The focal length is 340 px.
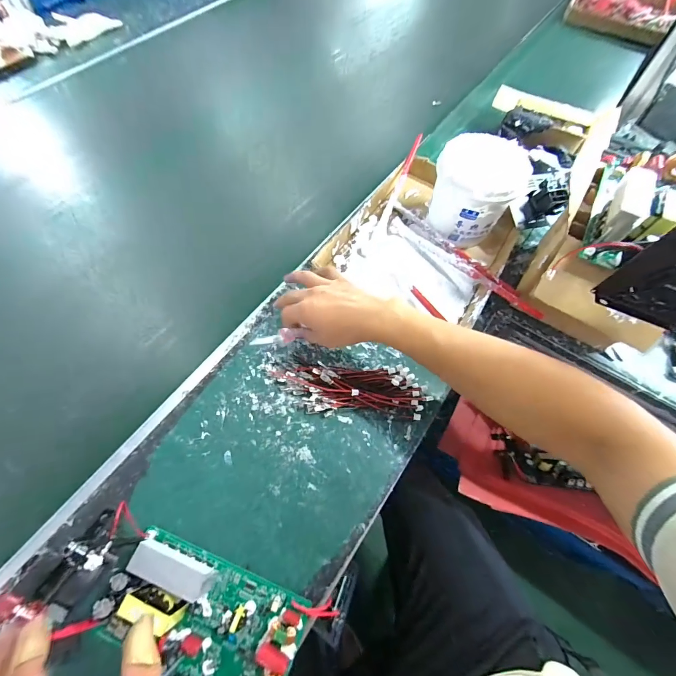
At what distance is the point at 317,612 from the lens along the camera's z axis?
0.34m

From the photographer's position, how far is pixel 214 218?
1.04 metres

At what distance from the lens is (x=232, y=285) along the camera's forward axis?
1.13 metres

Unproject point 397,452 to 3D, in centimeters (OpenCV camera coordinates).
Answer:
(7.1, 13.8, 40.4)

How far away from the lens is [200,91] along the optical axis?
0.86 meters

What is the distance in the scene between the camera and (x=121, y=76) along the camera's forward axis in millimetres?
777

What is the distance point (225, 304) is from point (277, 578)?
0.93 meters

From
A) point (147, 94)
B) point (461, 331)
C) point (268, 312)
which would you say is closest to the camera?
point (461, 331)

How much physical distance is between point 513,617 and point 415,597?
0.425ft

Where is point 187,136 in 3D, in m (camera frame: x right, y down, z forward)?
(-0.409, -0.549, 0.914)

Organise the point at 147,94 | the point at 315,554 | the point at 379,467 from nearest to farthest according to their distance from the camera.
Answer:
the point at 315,554 → the point at 379,467 → the point at 147,94

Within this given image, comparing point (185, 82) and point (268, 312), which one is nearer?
point (268, 312)

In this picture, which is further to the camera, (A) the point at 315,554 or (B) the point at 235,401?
(B) the point at 235,401

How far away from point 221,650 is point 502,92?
99.3cm

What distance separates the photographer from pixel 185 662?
1.035ft

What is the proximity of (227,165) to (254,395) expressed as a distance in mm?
827

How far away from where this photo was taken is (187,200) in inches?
39.09

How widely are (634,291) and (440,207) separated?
28.7 centimetres

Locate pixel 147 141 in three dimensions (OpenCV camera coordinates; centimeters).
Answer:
(-49.5, -51.0, 87.1)

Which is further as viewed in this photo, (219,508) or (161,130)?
(161,130)

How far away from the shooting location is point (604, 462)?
0.27 meters

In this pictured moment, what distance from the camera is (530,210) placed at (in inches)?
21.90

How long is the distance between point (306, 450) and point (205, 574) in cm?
15.1
